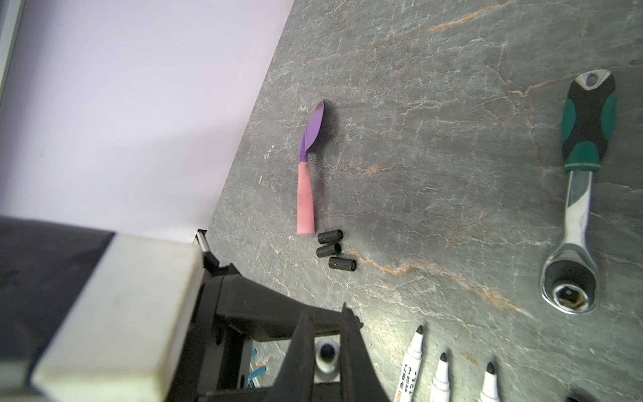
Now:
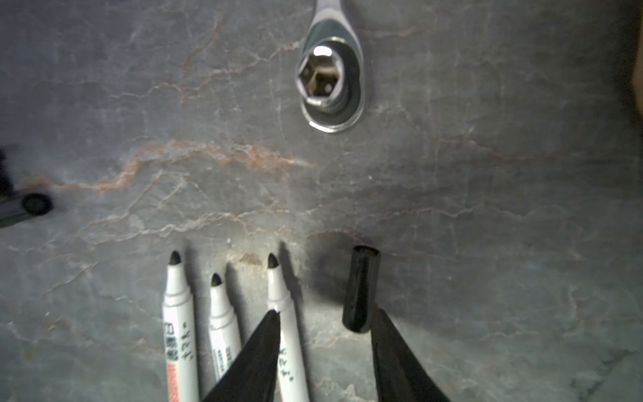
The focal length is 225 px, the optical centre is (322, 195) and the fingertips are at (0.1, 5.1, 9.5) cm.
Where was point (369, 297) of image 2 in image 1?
out of view
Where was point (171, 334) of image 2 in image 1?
[406, 373]
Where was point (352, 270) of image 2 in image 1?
out of view
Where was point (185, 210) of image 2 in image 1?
[430, 304]
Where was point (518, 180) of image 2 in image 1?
out of view
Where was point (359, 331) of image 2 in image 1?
out of view
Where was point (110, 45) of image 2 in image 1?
[414, 208]
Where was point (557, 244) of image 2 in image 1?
out of view
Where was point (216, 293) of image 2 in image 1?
[444, 367]
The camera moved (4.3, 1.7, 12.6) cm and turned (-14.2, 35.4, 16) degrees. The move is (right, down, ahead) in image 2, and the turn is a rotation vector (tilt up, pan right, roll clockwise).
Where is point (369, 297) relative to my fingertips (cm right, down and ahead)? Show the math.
Match in image 1: out of view, so can't triangulate
Depth by eye ≈ 10.3 cm
Right of the camera ≈ 2.1 cm
Down from the camera ≈ 4.3 cm
From the fingertips = (right, down, depth) − fingertips = (2.1, 4.3, 10.3) − (0.1, 5.1, 9.5) = (2.0, -0.8, 0.8) cm
Is that point where the fingertips would close? maybe
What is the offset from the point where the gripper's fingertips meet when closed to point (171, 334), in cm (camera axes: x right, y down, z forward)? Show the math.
Match in image 1: (406, 373)
Lens distortion: small
With the camera's turn undone = (406, 373) rotated by (14.2, -35.4, -16) degrees = (292, 281)
Shift in x = 292 − 171 = 121 px
Pixels from centre = 292 − 322 = -30 px
Depth = (focal length × move right − pixels from centre × move ahead) ÷ shift = (225 × 4.3 − (-30) × 12.6) ÷ 121 = (967.5 − (-378)) ÷ 121 = 1345.5 ÷ 121 = 11.1 cm
Right of the camera ≈ -7.5 cm
Down from the camera ≈ 6.4 cm
From the fingertips = (right, down, depth) − fingertips = (-7.5, 6.4, 11.1) − (0.1, 5.1, 9.5) = (-7.6, 1.3, 1.6) cm
Is that point where the fingertips would close? no
